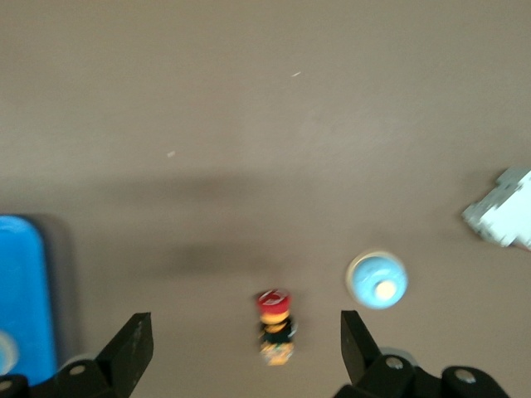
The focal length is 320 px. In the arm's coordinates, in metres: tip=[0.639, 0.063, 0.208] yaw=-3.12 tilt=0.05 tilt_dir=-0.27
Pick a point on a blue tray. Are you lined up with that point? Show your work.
Blue tray: pixel (26, 323)
Going straight down, the gripper lands at: (265, 232)
Error right in the image ≈ -0.302 m
Error up in the image ≈ -0.115 m
Image right, in the arm's axes = (cos(yaw), sin(yaw)) = (cos(-3.12), sin(-3.12)) = (-1.000, -0.022)
Image up, in the arm's axes = (-sin(yaw), cos(yaw)) = (0.022, -1.000)
Move = error right * image right + error up * image up = -0.302 * (-1.000, -0.022) + (-0.115) * (0.022, -1.000) = (0.299, 0.122) m
New position = tip + move = (0.639, 0.063) + (0.299, 0.122) = (0.938, 0.185) m
Distance to move = sqrt(0.299^2 + 0.122^2) = 0.323 m
Lined up (within 0.02 m)? 0.323 >= 0.02, so no
